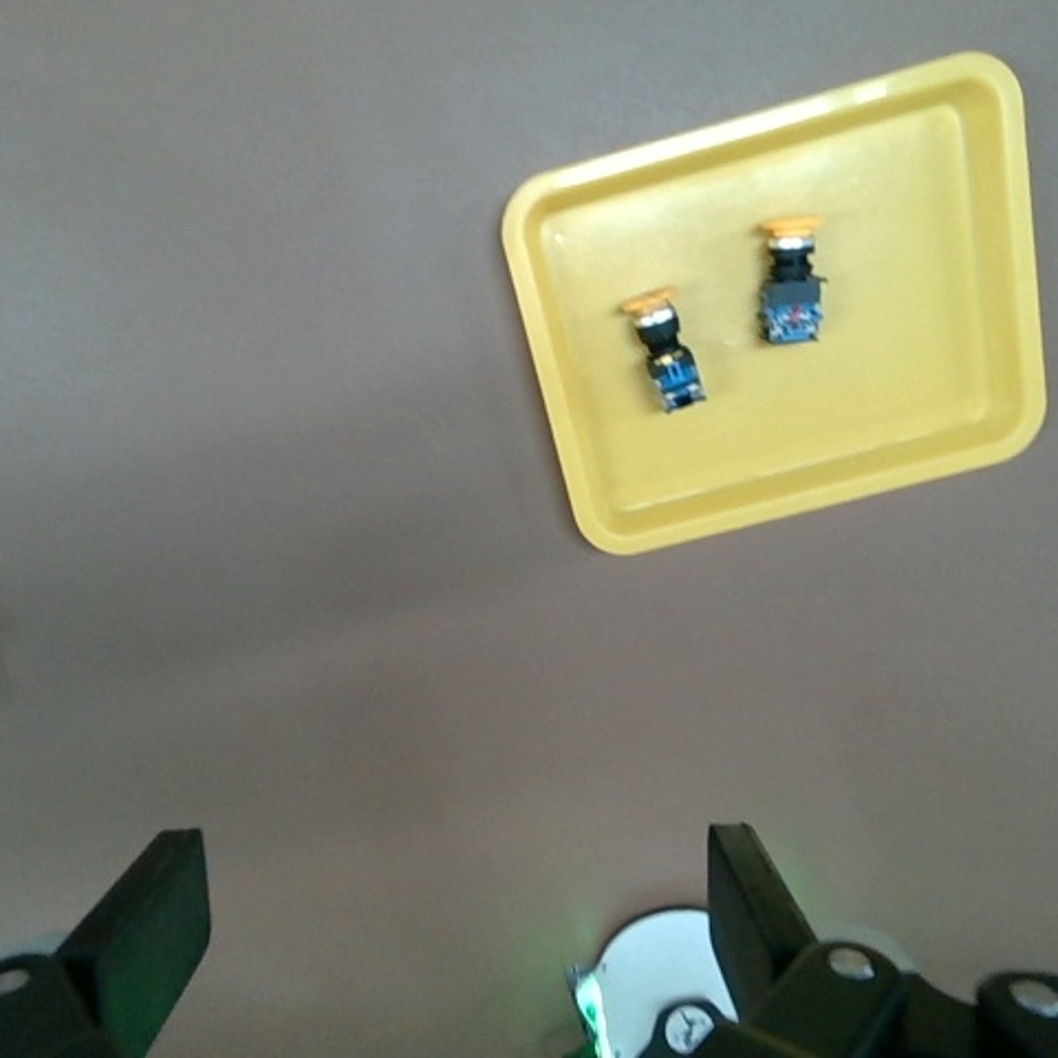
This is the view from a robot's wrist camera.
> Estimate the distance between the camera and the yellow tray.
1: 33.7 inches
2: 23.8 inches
2
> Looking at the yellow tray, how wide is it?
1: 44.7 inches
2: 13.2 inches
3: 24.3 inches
2
